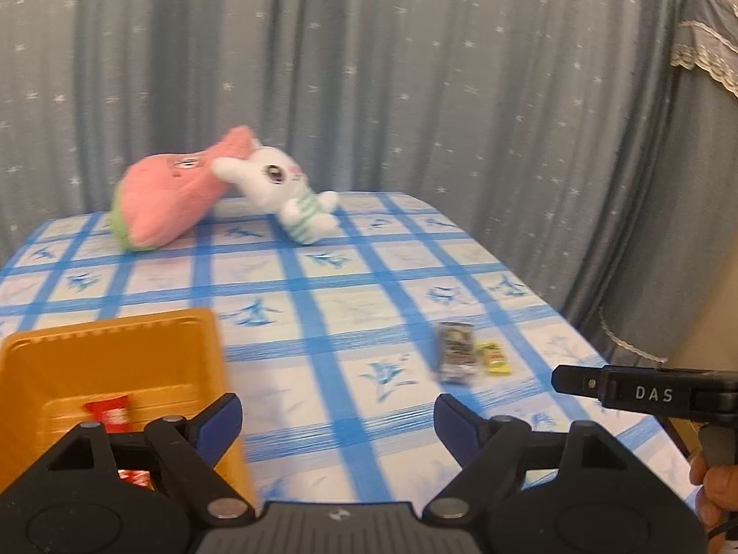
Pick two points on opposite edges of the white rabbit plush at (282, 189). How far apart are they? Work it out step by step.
Real size ~ 16.0 cm
Opposite edges: (246, 159), (333, 232)
Apparent size = sqrt((333 - 246)**2 + (232 - 159)**2) = 114 px
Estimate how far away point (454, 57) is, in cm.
69.4
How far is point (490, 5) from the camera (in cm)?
60.3
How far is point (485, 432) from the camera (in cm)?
9.7
